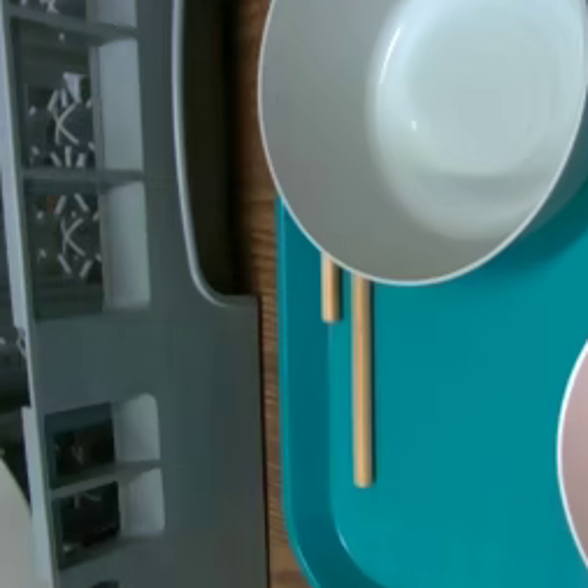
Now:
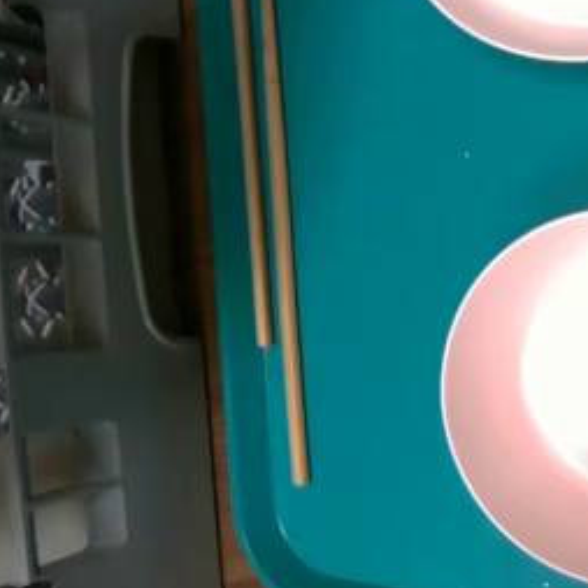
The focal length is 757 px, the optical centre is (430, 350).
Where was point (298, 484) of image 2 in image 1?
[360, 485]
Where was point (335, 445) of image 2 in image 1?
[407, 445]
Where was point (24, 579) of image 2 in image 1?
[45, 576]
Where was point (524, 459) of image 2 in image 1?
out of view
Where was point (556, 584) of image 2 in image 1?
out of view
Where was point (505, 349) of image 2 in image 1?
out of view
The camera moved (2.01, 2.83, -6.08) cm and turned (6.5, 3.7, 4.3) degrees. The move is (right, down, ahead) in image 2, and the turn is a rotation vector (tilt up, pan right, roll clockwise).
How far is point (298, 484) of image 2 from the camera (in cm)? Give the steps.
Same point in image 1: (360, 485)
Lens distortion: small
Corrected for the turn = (360, 485) rotated by (-6.5, -3.7, -4.3) degrees = (322, 584)
Parallax in y = 584 - 484 = 100 px
Pixels from centre = 584 - 350 = 234 px
Depth = (focal length * move down - pixels from centre * move ahead) / parallax = (757 * 2.83 - 234 * (-6.08)) / 100 = (2142.31 - (-1422.72)) / 100 = 3565.03 / 100 = 35.7 cm
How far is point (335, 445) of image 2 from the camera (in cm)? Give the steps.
Same point in image 1: (407, 445)
Lens distortion: small
Corrected for the turn = (407, 445) rotated by (-6.5, -3.7, -4.3) degrees = (368, 538)
Parallax in y = 538 - 445 = 93 px
Pixels from centre = 538 - 350 = 188 px
Depth = (focal length * move down - pixels from centre * move ahead) / parallax = (757 * 2.83 - 188 * (-6.08)) / 93 = (2142.31 - (-1143.04)) / 93 = 3285.35 / 93 = 35.3 cm
